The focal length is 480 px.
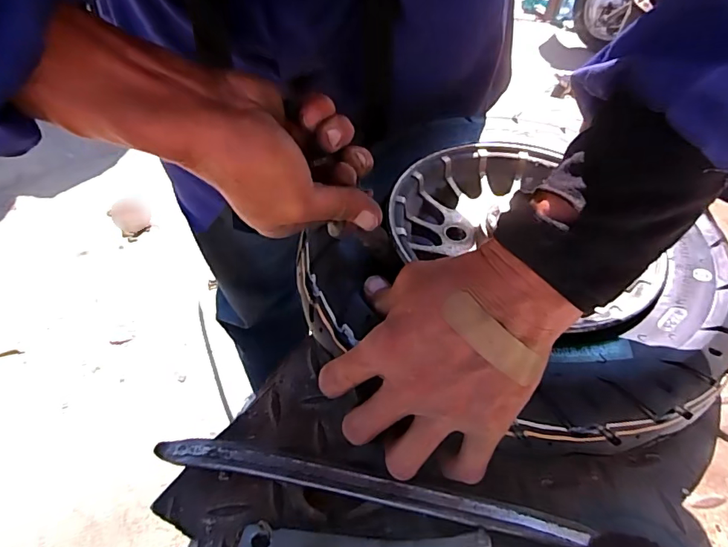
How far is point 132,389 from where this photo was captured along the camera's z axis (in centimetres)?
114.4

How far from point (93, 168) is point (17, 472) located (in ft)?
3.39

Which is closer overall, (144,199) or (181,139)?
(181,139)

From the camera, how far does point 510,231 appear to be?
256mm

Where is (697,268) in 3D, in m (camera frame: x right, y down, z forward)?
(0.252, -0.004, 0.347)

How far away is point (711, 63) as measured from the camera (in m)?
0.18

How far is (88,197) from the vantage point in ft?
5.28

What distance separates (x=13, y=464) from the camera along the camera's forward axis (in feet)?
3.36

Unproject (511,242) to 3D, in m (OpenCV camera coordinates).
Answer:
(0.080, -0.017, 0.254)

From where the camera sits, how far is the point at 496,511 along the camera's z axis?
287 millimetres

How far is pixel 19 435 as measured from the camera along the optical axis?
106.3cm

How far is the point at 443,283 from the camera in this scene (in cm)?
27.2

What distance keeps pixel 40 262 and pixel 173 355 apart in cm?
58.0

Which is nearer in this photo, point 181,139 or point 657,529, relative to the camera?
point 181,139

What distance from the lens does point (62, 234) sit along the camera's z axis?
1.52m

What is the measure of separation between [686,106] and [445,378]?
0.17m

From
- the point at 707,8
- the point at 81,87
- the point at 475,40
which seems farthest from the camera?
the point at 475,40

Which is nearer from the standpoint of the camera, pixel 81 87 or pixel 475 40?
pixel 81 87

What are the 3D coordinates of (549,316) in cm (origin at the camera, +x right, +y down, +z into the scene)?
(10.0, 2.3, 25.2)

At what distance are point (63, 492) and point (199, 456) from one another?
884mm

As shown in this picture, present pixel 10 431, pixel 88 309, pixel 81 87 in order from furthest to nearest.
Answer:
pixel 88 309
pixel 10 431
pixel 81 87

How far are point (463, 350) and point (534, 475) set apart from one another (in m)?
0.12

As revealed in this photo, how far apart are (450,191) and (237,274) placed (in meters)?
0.42
